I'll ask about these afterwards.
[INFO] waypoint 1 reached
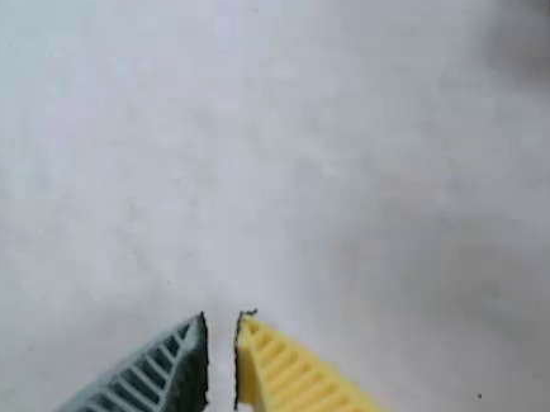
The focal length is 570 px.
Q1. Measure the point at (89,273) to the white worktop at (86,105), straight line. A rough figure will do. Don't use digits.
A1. Sixty-nine millimetres

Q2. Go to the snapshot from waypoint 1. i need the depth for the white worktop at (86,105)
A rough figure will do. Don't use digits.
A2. Two hundred seventeen millimetres

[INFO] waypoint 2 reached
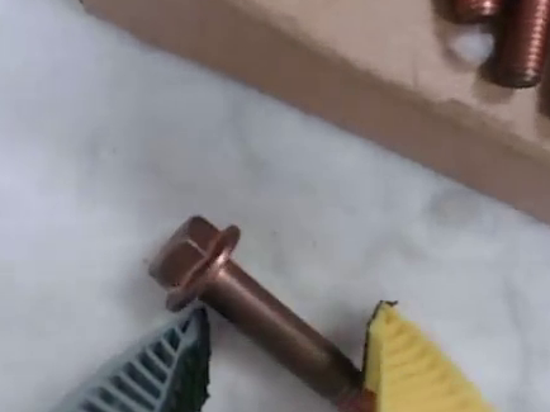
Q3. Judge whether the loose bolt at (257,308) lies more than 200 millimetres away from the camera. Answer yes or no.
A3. No

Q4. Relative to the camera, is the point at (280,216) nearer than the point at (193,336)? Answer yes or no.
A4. No

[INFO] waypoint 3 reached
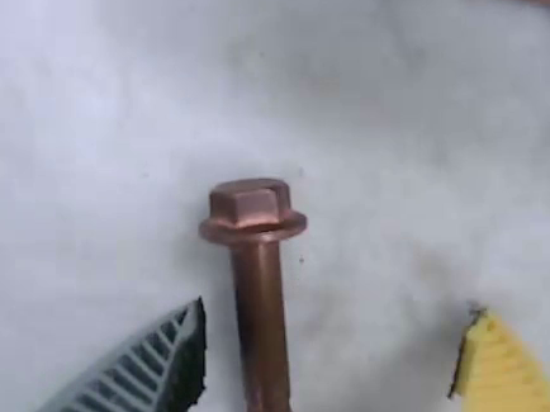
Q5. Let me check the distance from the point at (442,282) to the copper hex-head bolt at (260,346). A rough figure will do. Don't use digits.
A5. Fifty-two millimetres

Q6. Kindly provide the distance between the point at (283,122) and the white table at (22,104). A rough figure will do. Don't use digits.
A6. Fifty-nine millimetres

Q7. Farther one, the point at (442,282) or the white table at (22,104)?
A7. The point at (442,282)

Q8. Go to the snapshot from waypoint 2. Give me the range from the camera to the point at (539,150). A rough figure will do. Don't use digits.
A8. One hundred forty-one millimetres

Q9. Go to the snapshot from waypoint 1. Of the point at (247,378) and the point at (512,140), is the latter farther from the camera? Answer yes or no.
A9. Yes

